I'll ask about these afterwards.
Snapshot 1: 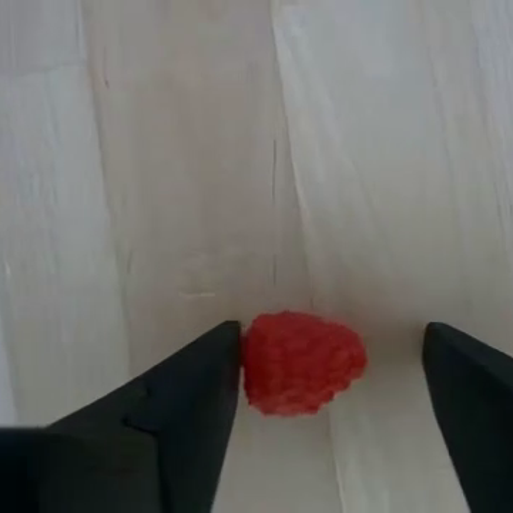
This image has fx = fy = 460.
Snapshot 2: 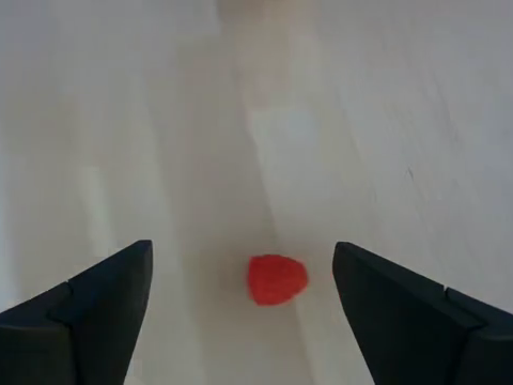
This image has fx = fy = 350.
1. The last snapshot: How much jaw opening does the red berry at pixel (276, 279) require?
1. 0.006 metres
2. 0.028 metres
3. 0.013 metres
2
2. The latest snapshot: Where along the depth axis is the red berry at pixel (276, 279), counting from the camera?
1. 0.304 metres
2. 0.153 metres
2
